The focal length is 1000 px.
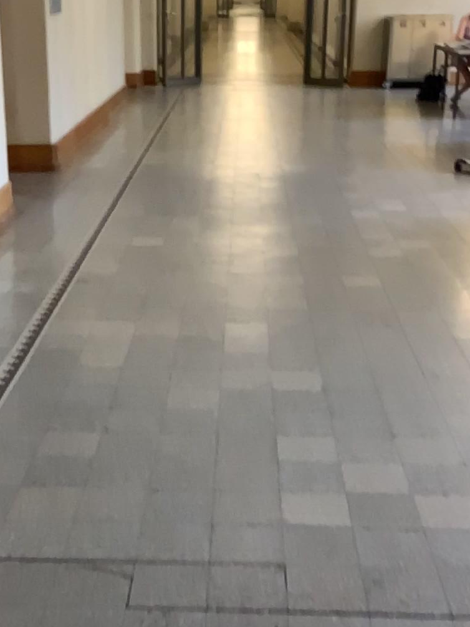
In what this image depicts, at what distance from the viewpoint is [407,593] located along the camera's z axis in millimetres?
2587

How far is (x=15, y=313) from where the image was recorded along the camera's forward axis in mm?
4598

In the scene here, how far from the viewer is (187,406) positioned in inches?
146

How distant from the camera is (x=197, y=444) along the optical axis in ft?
11.2

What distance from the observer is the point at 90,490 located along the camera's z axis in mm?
3076

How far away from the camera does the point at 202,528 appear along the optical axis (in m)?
2.88

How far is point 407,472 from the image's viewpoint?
3.23m

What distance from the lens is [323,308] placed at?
477 cm

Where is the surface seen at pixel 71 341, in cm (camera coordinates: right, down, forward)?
(-71, 12, 430)

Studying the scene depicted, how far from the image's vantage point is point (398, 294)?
4969mm
